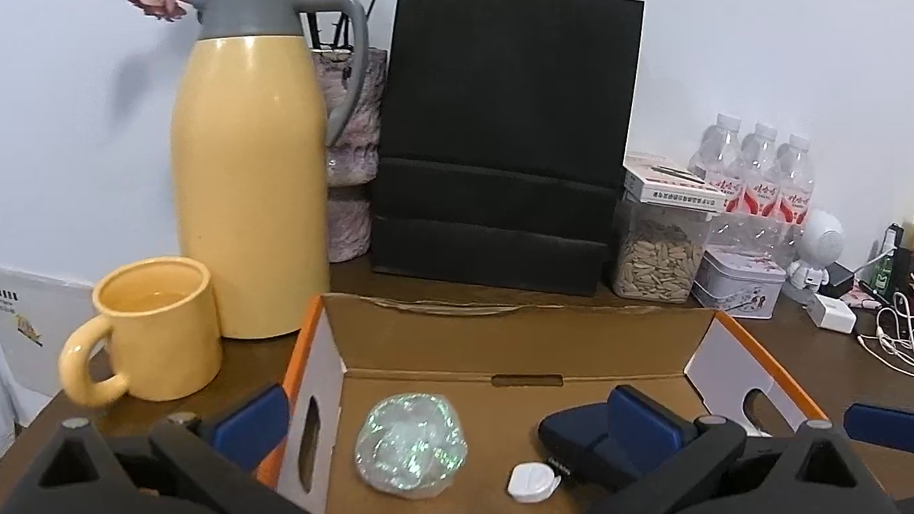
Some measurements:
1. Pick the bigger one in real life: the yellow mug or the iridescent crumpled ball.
the yellow mug
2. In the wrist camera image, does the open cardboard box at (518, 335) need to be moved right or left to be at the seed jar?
right
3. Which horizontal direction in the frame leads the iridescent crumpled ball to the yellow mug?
left
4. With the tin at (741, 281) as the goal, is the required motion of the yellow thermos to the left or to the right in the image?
right
